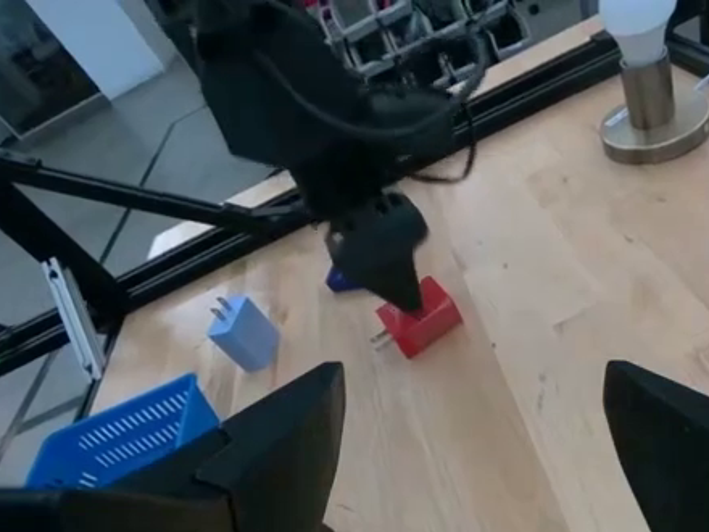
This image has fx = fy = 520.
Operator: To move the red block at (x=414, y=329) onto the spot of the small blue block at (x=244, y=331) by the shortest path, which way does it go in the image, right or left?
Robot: left
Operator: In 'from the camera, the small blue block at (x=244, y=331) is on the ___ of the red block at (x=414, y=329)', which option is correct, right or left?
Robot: left
